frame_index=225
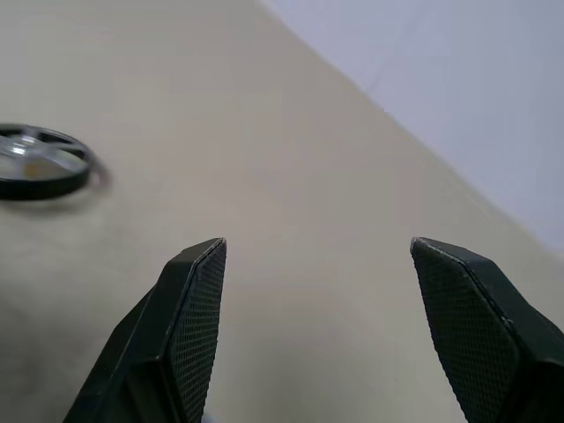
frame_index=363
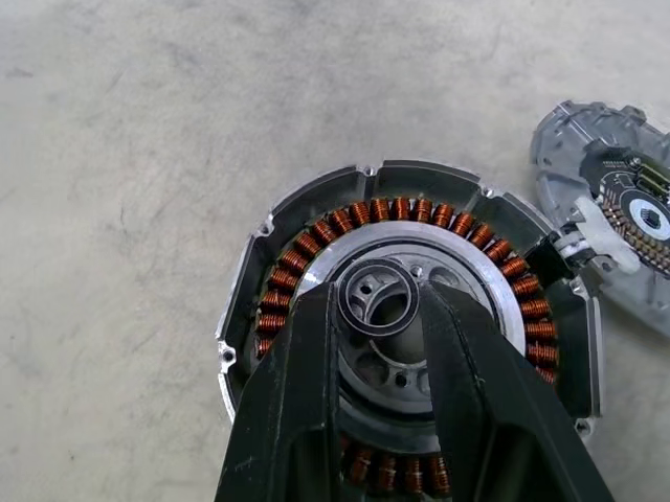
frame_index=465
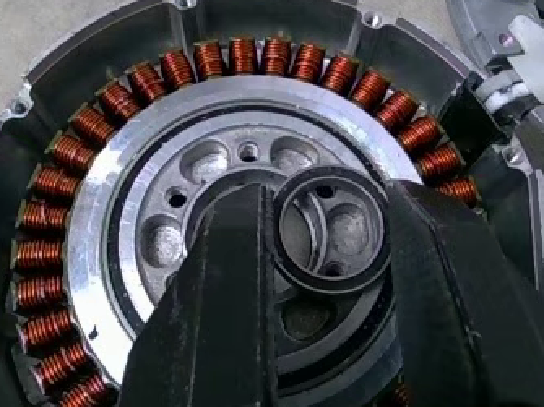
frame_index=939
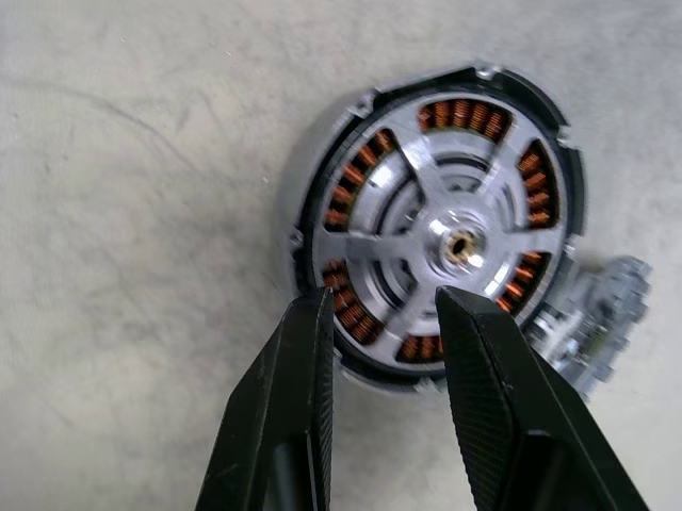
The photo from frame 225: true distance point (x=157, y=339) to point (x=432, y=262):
6.6 centimetres.
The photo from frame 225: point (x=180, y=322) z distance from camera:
6.4 centimetres.
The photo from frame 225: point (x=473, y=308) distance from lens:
6.9 centimetres.
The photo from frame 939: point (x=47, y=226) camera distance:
10.7 centimetres.
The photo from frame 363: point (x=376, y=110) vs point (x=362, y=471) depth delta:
6.4 centimetres.
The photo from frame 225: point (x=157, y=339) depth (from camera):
6.0 centimetres.
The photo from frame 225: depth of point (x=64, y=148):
25.2 centimetres.
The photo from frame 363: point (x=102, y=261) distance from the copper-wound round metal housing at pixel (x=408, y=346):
9.6 centimetres.
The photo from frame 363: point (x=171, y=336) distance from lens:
12.1 centimetres.
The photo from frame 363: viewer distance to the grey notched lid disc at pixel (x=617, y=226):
12.3 centimetres.
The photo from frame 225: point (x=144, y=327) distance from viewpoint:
6.3 centimetres.
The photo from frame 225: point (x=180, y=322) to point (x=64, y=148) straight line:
24.2 centimetres.
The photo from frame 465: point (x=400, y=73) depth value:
12.1 centimetres.
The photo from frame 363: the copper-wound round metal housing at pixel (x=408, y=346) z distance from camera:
11.0 centimetres.
